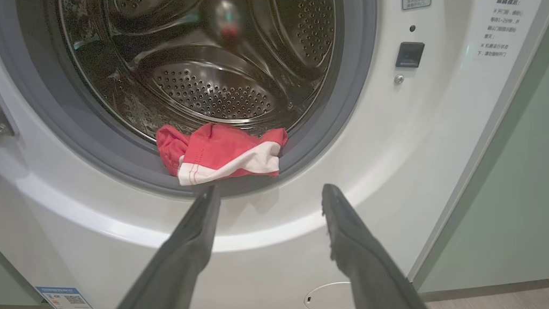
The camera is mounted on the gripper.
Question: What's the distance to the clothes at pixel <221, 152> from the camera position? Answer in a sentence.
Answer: It's roughly 28.7 cm from the lens.

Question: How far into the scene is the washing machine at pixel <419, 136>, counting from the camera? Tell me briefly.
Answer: About 27.1 cm.

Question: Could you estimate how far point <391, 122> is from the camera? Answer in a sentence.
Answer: Its depth is about 27.6 cm.

